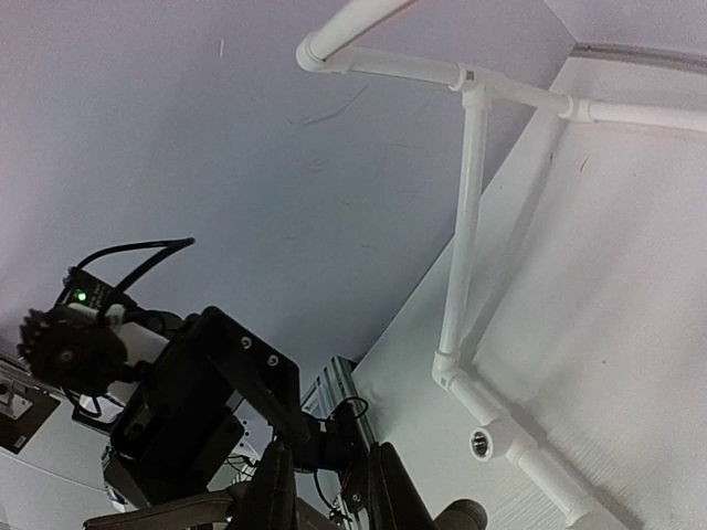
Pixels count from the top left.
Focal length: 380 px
Q1. Let me know the depth of the point at column 29, row 180. Round it.
A1. 43 centimeters

Q2. Distance between the point at column 338, row 133 and the point at column 114, row 222 please
Round it.
A2. 36 centimeters

Q3. Need depth of the point at column 114, row 222 from the camera. Round it.
A3. 50 centimeters

